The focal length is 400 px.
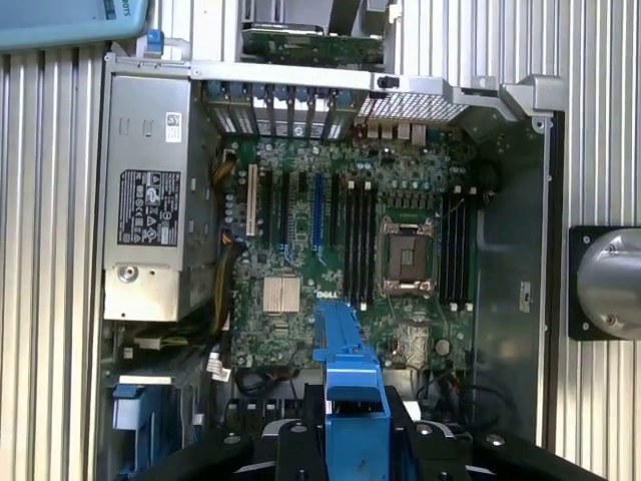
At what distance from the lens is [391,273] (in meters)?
0.498

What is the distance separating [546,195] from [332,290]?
0.256m

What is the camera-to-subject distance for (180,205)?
0.337 meters

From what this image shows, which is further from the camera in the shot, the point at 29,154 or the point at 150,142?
the point at 29,154

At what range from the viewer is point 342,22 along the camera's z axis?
47.0 cm

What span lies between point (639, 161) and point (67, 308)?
2.632 ft

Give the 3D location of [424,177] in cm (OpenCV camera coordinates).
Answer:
(13.4, -8.6, 50.5)

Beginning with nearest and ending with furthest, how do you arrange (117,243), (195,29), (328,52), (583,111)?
(117,243) → (328,52) → (195,29) → (583,111)

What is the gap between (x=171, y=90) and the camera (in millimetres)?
337

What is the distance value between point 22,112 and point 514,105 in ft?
1.875

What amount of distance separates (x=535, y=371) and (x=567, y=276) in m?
0.231

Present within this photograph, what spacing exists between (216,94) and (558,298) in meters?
0.371

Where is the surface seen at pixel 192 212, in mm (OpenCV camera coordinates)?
(-117, -30, 363)

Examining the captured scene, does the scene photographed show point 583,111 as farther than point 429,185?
Yes

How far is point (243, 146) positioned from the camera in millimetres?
487

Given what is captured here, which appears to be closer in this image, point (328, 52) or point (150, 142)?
point (150, 142)

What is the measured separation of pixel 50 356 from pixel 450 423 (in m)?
0.510

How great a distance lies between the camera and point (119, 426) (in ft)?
1.115

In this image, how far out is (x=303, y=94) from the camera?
36.7 centimetres

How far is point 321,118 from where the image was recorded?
0.417 metres

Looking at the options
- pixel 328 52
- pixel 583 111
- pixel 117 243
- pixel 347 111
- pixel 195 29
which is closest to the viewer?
pixel 117 243

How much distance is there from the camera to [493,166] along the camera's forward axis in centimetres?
46.8

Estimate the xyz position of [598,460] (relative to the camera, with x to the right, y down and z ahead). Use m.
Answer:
(0.385, 0.298, 0.540)
